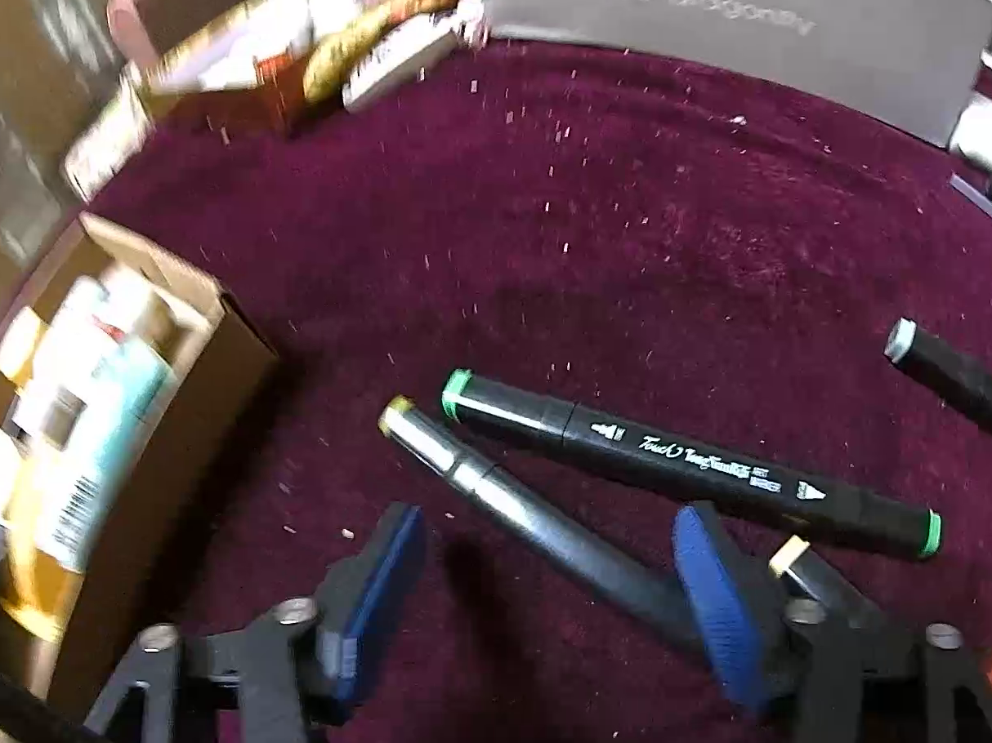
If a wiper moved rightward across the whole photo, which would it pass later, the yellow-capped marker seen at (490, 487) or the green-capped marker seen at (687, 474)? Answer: the green-capped marker
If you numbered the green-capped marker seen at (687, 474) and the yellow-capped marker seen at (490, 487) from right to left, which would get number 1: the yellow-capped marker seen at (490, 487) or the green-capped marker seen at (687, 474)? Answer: the green-capped marker
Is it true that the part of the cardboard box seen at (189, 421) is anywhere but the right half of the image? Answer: yes
